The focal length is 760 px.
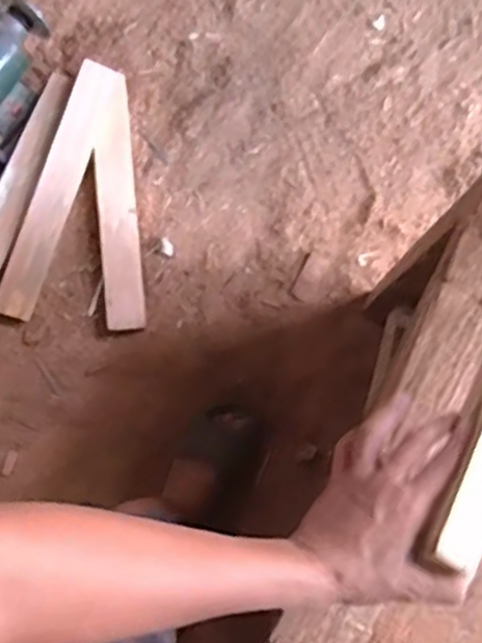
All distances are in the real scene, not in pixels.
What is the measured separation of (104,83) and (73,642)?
3.762 ft

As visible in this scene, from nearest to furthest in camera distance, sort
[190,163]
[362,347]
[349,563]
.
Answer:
[349,563] → [362,347] → [190,163]

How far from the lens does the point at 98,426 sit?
4.559ft

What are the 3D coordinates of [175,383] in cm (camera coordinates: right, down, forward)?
(-12.4, 11.7, 141.9)

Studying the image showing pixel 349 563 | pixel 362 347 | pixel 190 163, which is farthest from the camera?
pixel 190 163

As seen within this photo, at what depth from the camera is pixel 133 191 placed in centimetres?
144.7

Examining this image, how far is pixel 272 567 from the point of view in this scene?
526 millimetres

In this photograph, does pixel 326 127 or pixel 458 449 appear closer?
pixel 458 449

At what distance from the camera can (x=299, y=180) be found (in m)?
1.502

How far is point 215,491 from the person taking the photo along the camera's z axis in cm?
133.8

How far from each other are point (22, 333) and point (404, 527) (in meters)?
0.987

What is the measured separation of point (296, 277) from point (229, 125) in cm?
34.5

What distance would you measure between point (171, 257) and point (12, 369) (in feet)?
1.198

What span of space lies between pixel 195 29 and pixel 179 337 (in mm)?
642

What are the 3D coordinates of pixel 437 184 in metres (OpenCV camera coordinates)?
(0.384, -0.268, 1.492)

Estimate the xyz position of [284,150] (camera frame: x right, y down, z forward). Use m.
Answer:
(0.086, -0.342, 1.515)

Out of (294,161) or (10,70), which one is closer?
(10,70)

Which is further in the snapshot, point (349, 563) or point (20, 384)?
point (20, 384)

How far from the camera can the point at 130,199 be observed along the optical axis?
1.438m

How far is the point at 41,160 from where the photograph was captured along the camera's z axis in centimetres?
141.6

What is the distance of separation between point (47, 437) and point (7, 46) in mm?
696

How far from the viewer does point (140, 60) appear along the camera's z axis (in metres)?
1.528

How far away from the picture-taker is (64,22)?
5.001 ft
